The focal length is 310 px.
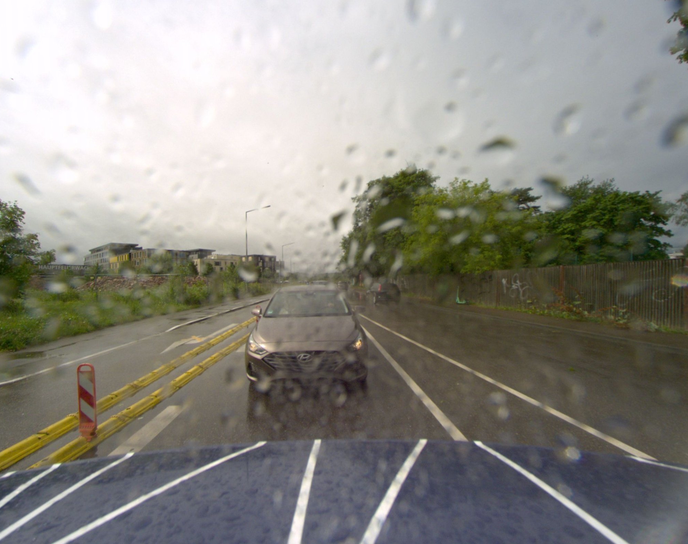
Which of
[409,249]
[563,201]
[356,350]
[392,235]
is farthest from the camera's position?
[563,201]

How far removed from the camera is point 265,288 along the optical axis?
39819 millimetres

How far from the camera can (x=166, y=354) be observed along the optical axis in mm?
7037

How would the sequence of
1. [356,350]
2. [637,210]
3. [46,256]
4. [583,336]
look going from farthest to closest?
[637,210] → [46,256] → [583,336] → [356,350]

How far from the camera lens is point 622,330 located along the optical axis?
994 cm

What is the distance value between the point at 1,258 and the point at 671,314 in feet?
79.1

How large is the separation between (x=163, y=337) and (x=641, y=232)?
65601 mm

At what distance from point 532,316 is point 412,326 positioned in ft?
20.8

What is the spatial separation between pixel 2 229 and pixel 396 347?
18252mm

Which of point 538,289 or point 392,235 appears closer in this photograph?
point 538,289

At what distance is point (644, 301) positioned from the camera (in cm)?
1044

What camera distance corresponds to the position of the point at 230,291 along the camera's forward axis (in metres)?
25.8

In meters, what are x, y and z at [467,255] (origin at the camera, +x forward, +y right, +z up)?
(20.06, 7.50, 0.96)

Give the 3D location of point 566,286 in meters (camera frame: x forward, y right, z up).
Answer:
(13.14, 8.71, -0.60)

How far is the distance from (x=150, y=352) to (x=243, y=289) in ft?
75.6

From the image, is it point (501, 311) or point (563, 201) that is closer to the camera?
point (501, 311)

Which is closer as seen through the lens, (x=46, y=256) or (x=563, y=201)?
(x=46, y=256)

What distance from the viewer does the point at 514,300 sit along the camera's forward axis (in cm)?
1613

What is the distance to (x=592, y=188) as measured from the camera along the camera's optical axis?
59.0 meters

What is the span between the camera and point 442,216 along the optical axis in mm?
20330

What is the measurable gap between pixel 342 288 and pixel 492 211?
28912 mm

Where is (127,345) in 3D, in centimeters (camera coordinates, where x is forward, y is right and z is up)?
(806, -599, -202)

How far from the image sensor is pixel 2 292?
1211cm
